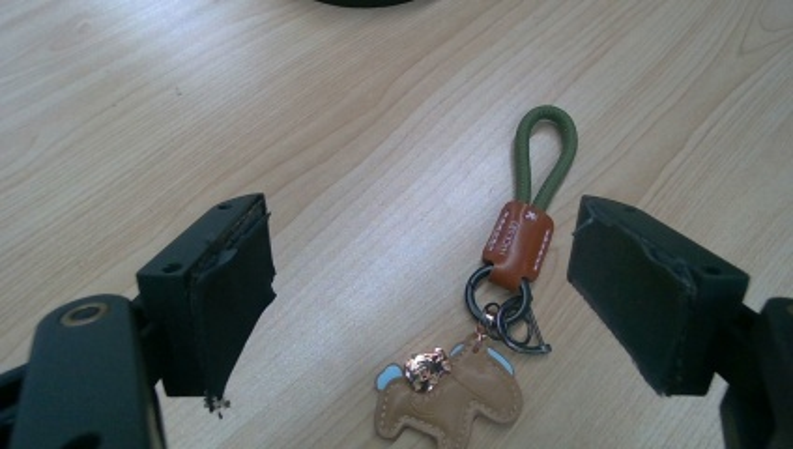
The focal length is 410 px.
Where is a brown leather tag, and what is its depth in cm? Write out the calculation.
Position in the image: (517, 247)
Edges: (491, 236), (543, 256)
Size in the image = √((543 − 491)² + (256 − 236)²) = 56 px
Actual size ≈ 2.5 cm
Depth = focal length × actual size ÷ size in the image = 410 × 2.5 ÷ 56 = 18.3 cm
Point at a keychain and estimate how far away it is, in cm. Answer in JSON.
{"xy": [453, 388], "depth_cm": 16.2}
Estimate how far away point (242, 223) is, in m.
0.092
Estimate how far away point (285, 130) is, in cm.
22.3
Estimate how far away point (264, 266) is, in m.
0.100
